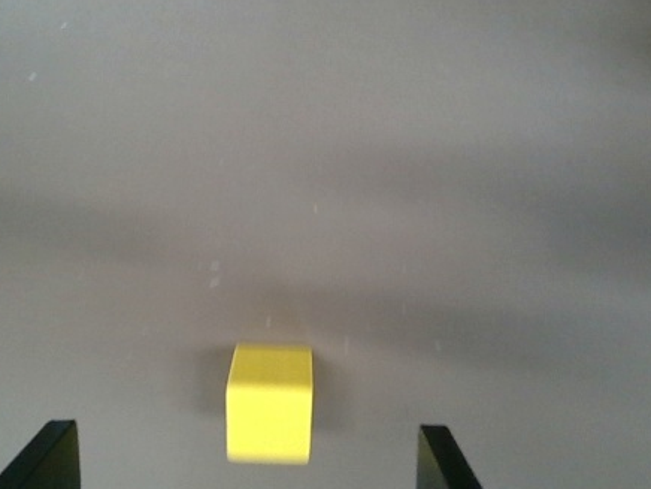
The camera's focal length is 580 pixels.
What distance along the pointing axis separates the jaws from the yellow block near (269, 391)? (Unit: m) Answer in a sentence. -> In the pointing direction, the distance still to close between the jaws and the yellow block near (269, 391) is 0.164 metres.
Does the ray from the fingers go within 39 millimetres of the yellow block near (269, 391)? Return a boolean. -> false
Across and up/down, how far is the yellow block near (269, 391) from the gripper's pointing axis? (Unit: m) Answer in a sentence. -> Aligning the claw with the yellow block near (269, 391) in the gripper frame takes 0.001 metres left and 0.053 metres down.
